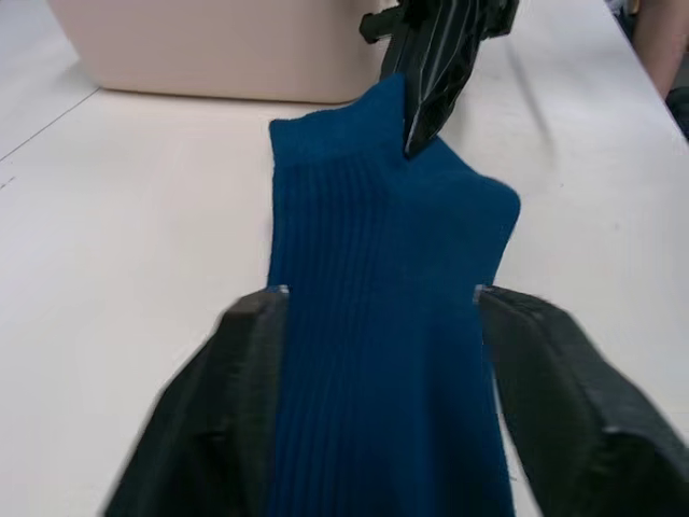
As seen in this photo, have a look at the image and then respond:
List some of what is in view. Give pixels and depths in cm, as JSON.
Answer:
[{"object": "fabric", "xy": [377, 270], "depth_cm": 11.7}]

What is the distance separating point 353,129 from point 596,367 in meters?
0.123

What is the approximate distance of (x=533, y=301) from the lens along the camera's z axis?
74 millimetres

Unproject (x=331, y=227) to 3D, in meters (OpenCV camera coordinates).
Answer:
(-0.004, -0.010, 0.137)

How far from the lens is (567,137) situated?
0.244m

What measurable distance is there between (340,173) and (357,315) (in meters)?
0.062

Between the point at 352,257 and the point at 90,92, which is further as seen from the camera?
the point at 90,92

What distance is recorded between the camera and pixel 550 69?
0.310 m

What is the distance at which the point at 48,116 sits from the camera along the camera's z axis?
320mm

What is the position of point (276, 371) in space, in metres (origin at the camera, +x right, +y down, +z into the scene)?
(-0.012, 0.020, 0.073)

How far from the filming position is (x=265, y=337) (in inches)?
2.76

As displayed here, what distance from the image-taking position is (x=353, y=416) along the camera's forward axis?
94mm

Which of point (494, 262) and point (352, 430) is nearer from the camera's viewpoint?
point (352, 430)

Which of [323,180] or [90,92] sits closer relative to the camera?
[323,180]

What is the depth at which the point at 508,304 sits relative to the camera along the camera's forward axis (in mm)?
76

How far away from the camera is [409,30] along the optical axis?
0.549ft

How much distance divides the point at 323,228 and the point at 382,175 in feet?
0.108

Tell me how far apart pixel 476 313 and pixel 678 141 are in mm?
212
